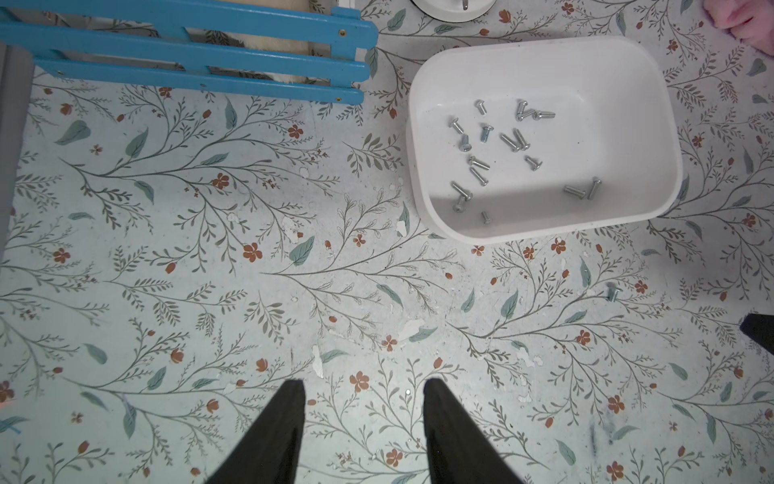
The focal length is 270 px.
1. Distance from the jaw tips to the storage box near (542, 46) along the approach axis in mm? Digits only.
226
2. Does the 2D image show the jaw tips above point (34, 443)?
Yes.
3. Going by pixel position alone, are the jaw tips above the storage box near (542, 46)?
No.
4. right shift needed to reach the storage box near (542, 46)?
Yes.
